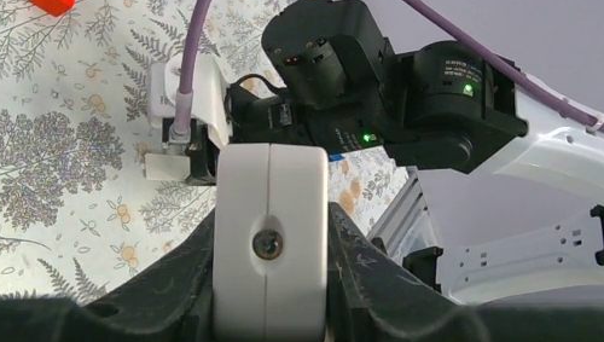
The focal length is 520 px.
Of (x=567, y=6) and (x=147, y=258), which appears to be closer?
(x=147, y=258)

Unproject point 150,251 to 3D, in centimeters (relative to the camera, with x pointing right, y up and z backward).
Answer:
(-13.4, -7.1, -45.8)

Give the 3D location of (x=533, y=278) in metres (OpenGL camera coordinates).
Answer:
(0.227, -0.105, -0.518)

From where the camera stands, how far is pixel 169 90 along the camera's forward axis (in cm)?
33.6

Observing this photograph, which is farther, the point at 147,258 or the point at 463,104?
the point at 147,258

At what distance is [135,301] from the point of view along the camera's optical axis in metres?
0.079

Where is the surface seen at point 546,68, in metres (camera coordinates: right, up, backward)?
(0.372, 0.157, -0.789)

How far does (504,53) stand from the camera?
2.653 feet

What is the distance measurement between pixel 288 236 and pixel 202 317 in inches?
0.81

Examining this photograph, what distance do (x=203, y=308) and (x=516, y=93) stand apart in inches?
12.73

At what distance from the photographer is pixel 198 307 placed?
0.272 feet

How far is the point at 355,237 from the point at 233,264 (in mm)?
33

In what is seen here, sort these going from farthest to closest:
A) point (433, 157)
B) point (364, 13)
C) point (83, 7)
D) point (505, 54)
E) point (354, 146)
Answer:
point (505, 54) > point (83, 7) > point (354, 146) > point (433, 157) > point (364, 13)

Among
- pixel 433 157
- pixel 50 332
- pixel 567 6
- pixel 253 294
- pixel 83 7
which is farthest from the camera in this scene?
pixel 567 6

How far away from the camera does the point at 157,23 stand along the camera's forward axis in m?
0.504

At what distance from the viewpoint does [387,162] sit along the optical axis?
88.1 centimetres

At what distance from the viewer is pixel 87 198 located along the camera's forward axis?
1.360 ft

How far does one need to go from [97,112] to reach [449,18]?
598 millimetres

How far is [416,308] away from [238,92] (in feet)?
1.142

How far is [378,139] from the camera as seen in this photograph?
1.243 ft

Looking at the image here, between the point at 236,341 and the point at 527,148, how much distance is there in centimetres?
30.8

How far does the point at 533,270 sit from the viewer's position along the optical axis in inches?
20.22

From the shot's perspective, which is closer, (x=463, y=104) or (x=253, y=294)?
(x=253, y=294)
